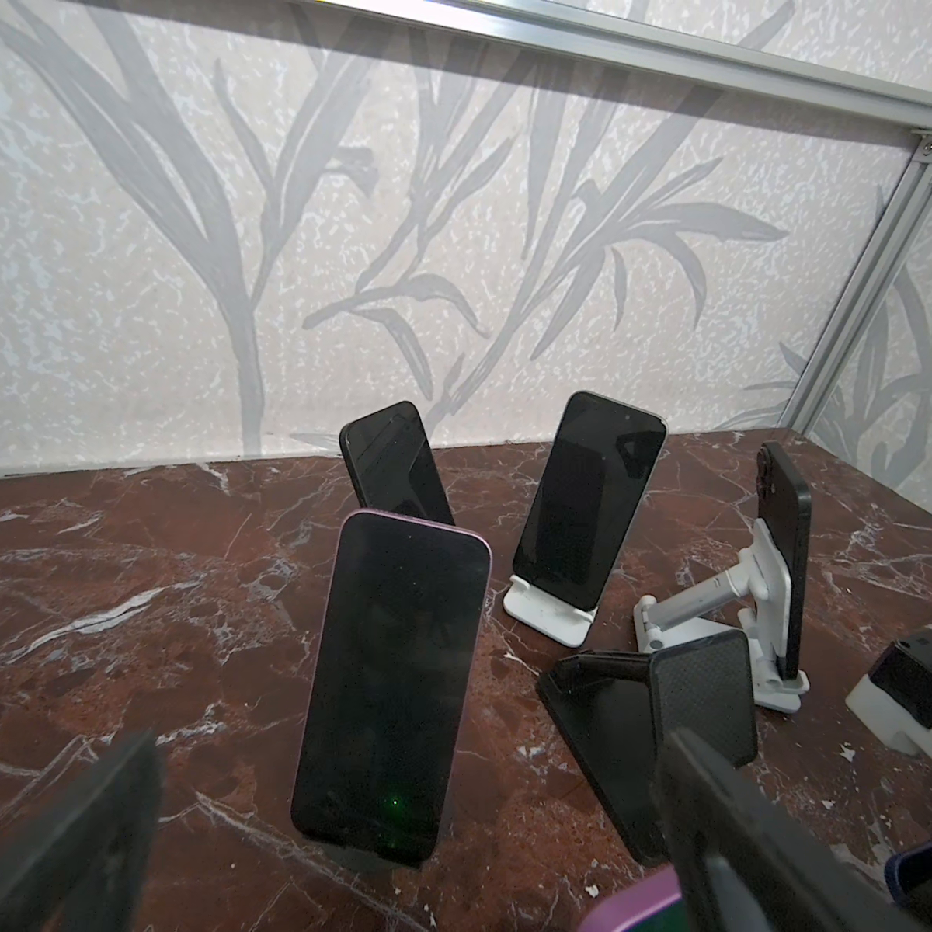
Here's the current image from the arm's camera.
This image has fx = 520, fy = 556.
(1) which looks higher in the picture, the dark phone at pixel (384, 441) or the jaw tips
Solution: The dark phone at pixel (384, 441).
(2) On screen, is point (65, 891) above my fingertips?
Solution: No.
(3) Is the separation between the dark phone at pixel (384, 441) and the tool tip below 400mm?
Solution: Yes.
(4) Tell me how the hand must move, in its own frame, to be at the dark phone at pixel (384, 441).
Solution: 16mm left, then 52mm down, then 242mm forward.
